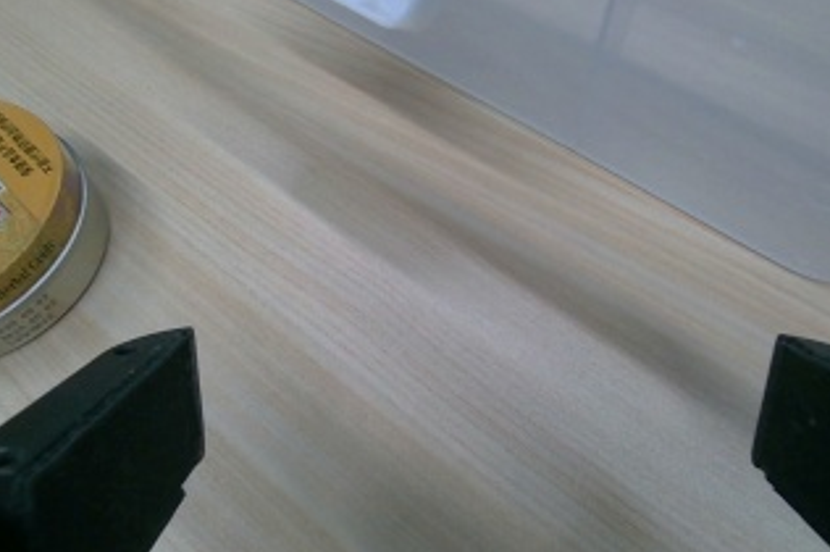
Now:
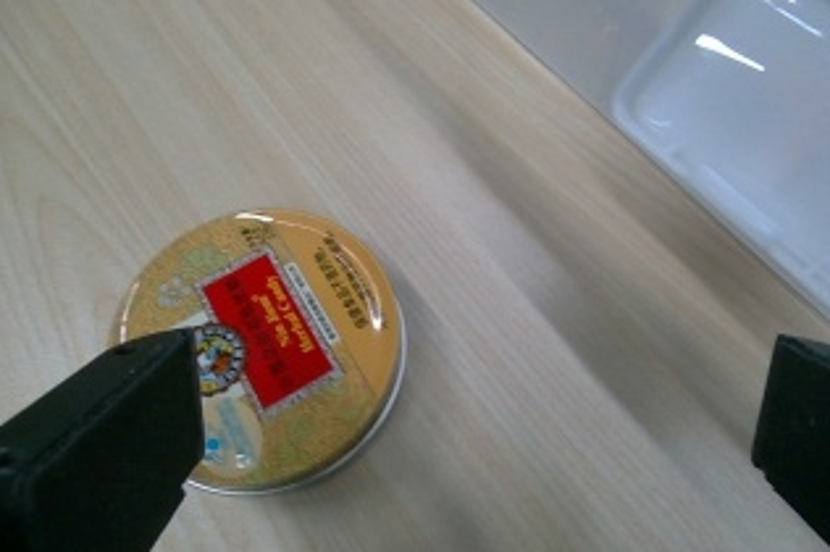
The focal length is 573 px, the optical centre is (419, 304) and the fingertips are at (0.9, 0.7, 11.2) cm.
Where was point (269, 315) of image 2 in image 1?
out of view
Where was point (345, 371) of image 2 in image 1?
[11, 212]
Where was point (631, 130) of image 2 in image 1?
out of view
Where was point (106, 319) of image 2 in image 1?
out of view
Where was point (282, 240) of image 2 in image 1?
out of view
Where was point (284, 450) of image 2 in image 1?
out of view
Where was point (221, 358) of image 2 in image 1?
out of view
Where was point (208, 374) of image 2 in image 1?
out of view
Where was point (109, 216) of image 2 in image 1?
out of view
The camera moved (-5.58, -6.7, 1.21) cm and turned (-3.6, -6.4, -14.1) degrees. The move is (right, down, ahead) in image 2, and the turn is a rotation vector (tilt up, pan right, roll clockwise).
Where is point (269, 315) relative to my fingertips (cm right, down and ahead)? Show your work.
Match in image 1: out of view, so can't triangulate
Depth by eye ≈ 13.6 cm
Right of the camera = (x - centre x) × depth / focal length = (269 - 419) × 13.6 / 573 = -3.6 cm
Down from the camera = (y - centre y) × depth / focal length = (315 - 304) × 13.6 / 573 = 0.3 cm
From the fingertips = (right, down, depth) - fingertips = (-3.6, 0.3, 13.6) - (0.9, 0.7, 11.2) = (-4.5, -0.4, 2.4) cm
Between the fingers? no
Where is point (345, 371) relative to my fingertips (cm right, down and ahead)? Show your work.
Match in image 1: (11, 212)
Lens distortion: small
Without the rotation = (11, 212) rotated by (3.6, 6.4, 14.1) degrees = (131, 98)
Parallax in y = 98 - 371 = -273 px
Pixels from centre = 98 - 304 = -206 px
Depth = (focal length × move down - pixels from centre × move ahead) / parallax = (573 × (-6.7) - (-206) × 1.21) / (-273) = (-3839.1 - (-249.26)) / (-273) = -3589.84 / (-273) = 13.1 cm
Right of the camera = (x - centre x) × depth / focal length = (345 - 419) × 13.1 / 573 = -1.7 cm
Down from the camera = (y - centre y) × depth / focal length = (371 - 304) × 13.1 / 573 = 1.5 cm
From the fingertips = (right, down, depth) - fingertips = (-1.7, 1.5, 13.1) - (0.9, 0.7, 11.2) = (-2.6, 0.8, 1.9) cm
Between the fingers? no
